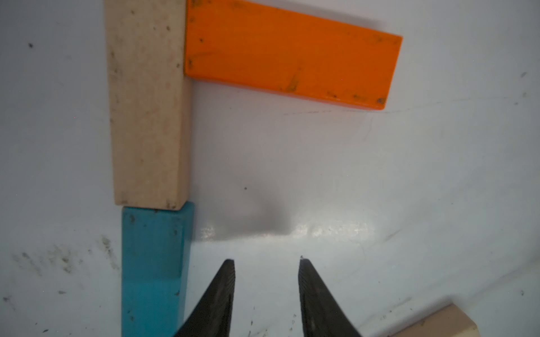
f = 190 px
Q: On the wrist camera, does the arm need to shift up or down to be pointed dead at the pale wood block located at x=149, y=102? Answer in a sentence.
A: Seen from the hand camera, aiming at the pale wood block located at x=149, y=102 calls for a shift up.
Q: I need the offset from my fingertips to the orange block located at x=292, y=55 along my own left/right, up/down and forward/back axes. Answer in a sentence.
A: In the tool frame, the orange block located at x=292, y=55 is offset from the fingertips by 1.0 cm to the right, 9.0 cm up and 2.8 cm forward.
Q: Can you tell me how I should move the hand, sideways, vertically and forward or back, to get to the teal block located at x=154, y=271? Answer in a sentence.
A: Seen from the gripper's frame, the fingertips reach the teal block located at x=154, y=271 by moving 5.7 cm to the left, 0.1 cm down and 0.0 cm forward.
